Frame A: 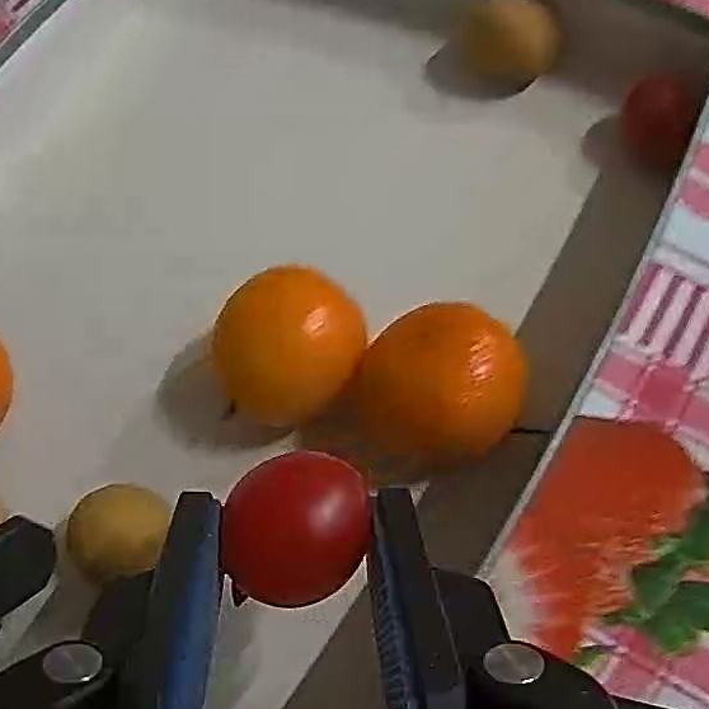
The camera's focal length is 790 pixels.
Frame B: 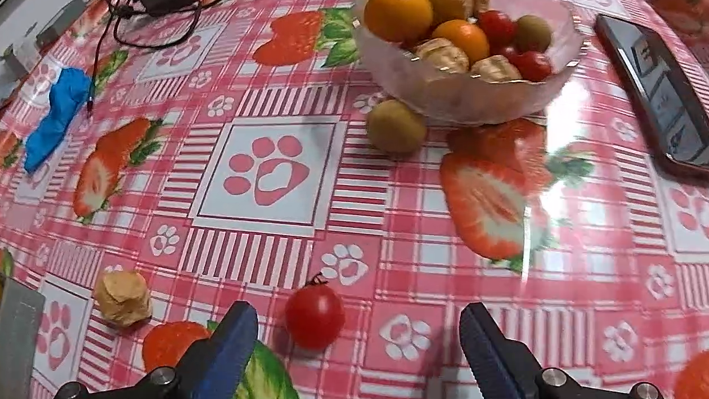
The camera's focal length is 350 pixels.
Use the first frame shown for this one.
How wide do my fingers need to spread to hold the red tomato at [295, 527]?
22mm
